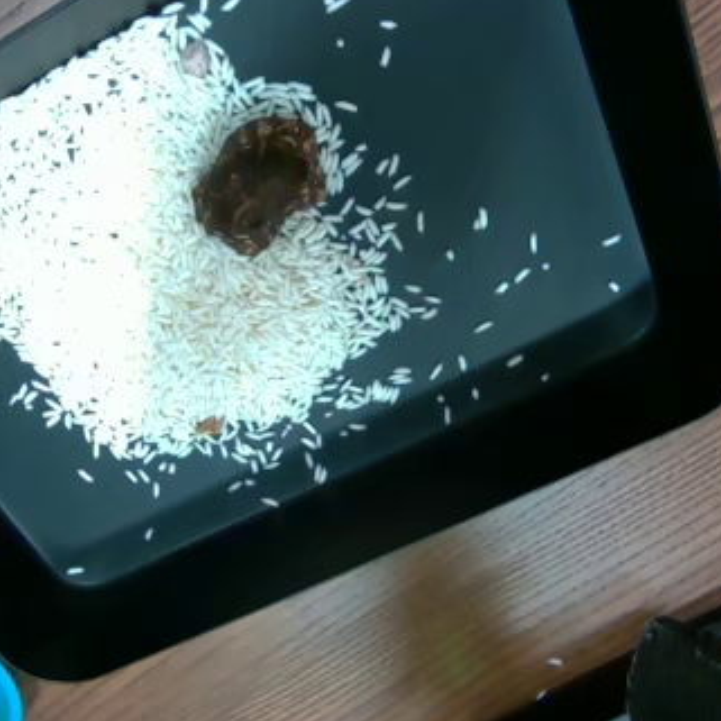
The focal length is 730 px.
[request] What's the distance from my viewpoint to the black tray at <641, 349> (millimeters)?
[reply] 255 mm
[request] Looking at the gripper, is the black tray at <641, 349> off to its left or its right?
[reply] right
